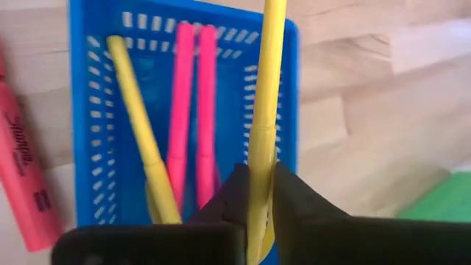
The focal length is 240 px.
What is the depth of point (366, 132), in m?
0.245
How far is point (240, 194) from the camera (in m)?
0.073
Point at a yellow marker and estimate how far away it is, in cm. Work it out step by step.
Location: (266, 88)
Edges: (250, 131), (275, 133)
Apparent size = sqrt((275 - 250)**2 + (133 - 131)**2) = 25 px
Real size ~ 1.0 cm
Distance from the camera = focal length * real size / apparent size = 240 * 1.0 / 25 = 9.6 cm
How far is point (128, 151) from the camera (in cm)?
15.5
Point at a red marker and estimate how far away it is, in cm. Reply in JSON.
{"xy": [22, 173], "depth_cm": 12.5}
